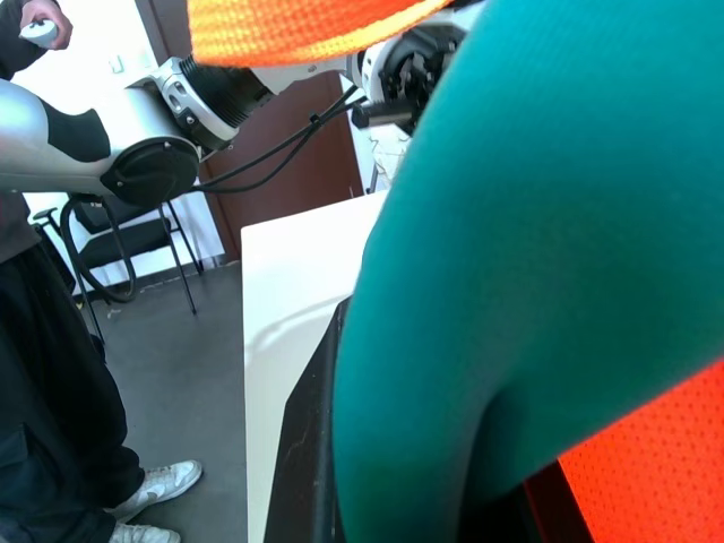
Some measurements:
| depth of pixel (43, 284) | 90.4cm |
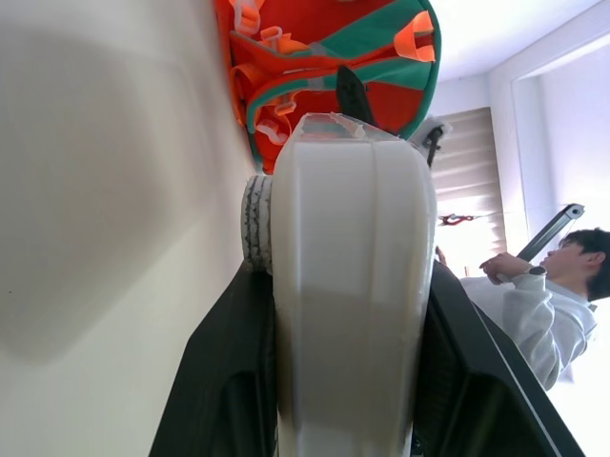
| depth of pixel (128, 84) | 14.0cm |
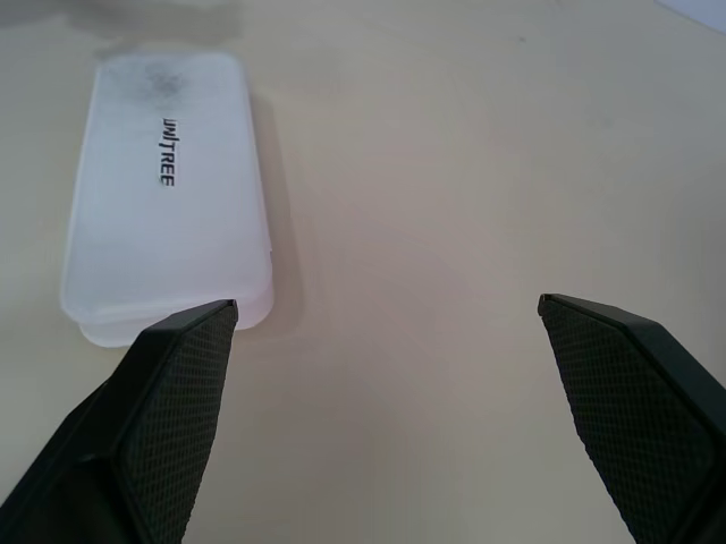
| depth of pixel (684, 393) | 6.0cm |
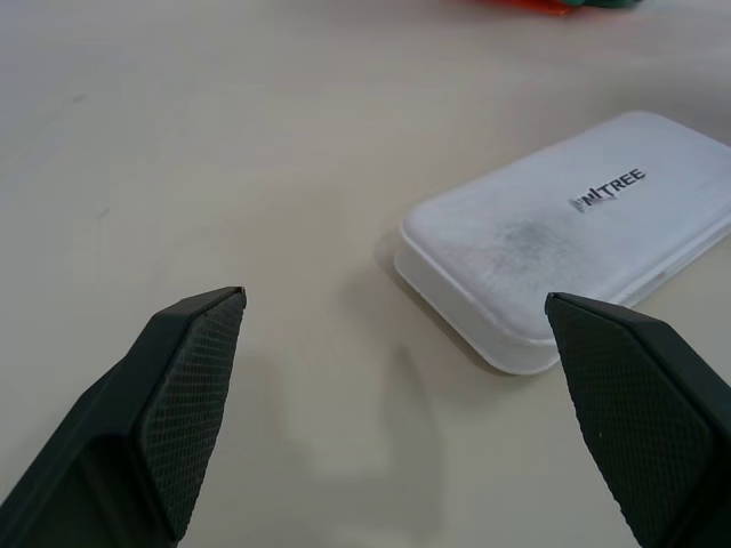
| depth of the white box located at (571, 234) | 17.5cm |
